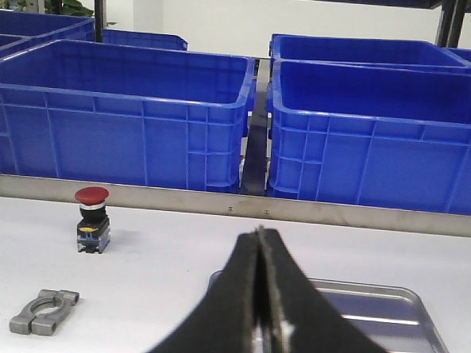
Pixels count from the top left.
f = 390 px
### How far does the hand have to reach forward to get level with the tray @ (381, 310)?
Approximately 0.240 m.

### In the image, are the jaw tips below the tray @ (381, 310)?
No.

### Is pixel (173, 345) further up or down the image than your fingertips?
Down.

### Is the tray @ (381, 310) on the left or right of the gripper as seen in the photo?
Right.

